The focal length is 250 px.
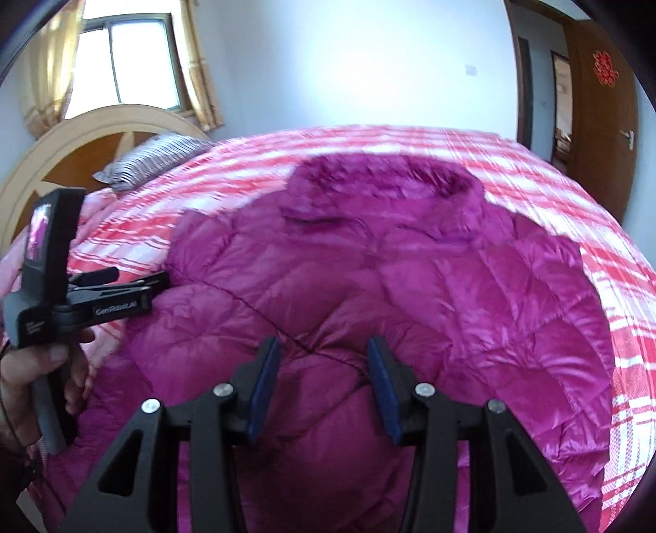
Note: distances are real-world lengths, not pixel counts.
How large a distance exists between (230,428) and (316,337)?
83 mm

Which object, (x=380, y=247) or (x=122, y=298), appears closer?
(x=122, y=298)

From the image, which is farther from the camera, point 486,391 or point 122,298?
point 122,298

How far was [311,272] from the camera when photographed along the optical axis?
0.178 meters

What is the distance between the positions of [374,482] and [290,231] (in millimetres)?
216

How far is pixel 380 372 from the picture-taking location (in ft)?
0.315

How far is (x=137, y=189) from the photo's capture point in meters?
0.774

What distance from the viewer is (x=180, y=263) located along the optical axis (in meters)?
0.216

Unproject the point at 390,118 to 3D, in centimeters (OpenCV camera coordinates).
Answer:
(54.9, -125.5, 162.3)

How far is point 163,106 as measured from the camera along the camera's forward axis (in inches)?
47.69

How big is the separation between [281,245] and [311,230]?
0.126 feet

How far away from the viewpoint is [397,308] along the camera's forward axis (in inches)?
5.92

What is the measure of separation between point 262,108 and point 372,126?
140.9 cm

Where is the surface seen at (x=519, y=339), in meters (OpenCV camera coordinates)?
(0.132, 0.040, 0.125)

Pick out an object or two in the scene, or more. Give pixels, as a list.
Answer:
- brown door [603, 115]

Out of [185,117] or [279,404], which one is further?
[185,117]

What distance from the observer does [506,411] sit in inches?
2.27

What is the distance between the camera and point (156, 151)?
35.66 inches
